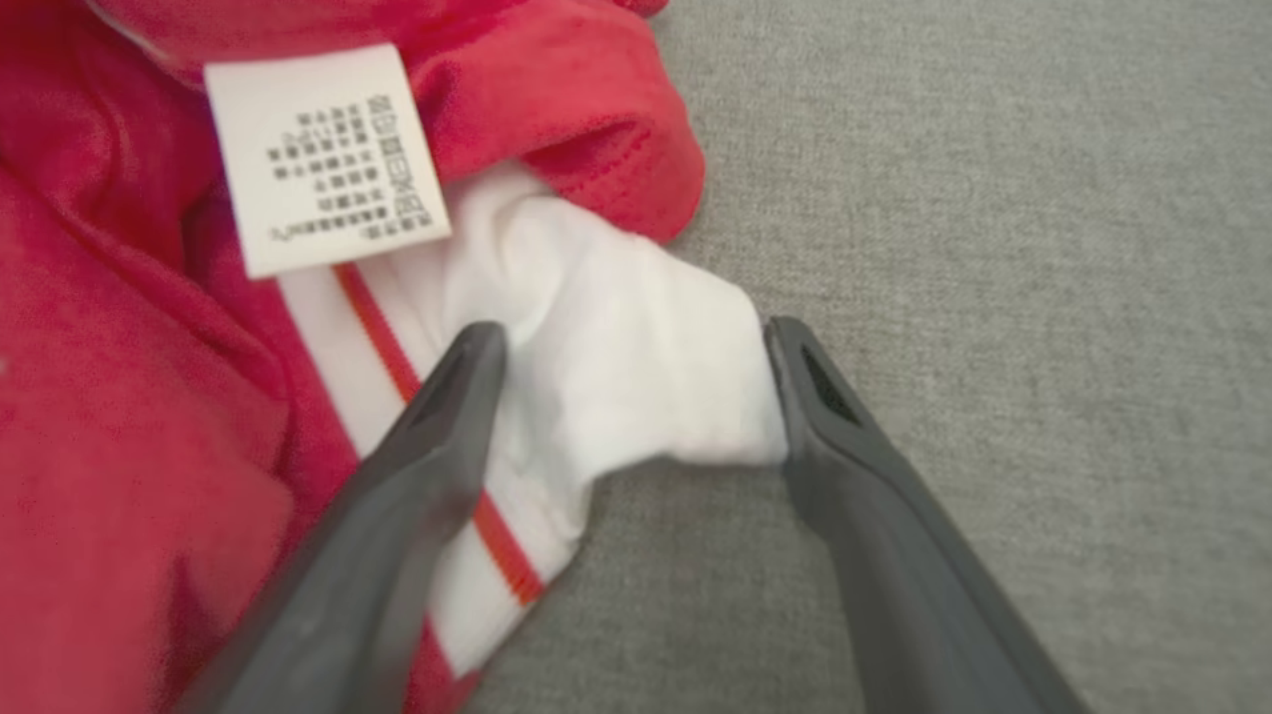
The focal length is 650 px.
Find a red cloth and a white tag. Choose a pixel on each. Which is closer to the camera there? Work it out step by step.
Red cloth: pixel (76, 453), depth ≈ 6.7 cm
White tag: pixel (319, 129), depth ≈ 9.2 cm
Depths: 6.7 < 9.2
Closer to the camera: red cloth
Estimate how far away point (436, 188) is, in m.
0.09
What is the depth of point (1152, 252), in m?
0.12
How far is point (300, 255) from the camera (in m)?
0.09
